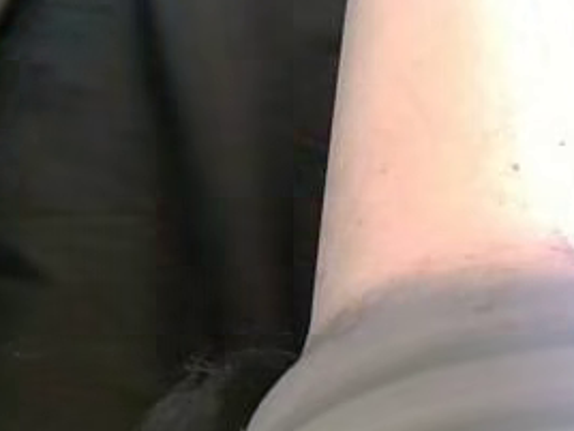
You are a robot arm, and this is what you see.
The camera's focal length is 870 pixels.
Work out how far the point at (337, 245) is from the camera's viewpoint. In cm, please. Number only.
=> 8.5
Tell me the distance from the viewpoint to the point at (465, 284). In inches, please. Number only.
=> 2.6
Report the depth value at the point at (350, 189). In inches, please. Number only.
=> 3.5
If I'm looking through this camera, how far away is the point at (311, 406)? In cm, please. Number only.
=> 6.1
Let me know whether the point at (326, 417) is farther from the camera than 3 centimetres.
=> Yes
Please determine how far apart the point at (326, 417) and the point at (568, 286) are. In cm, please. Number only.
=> 2.1
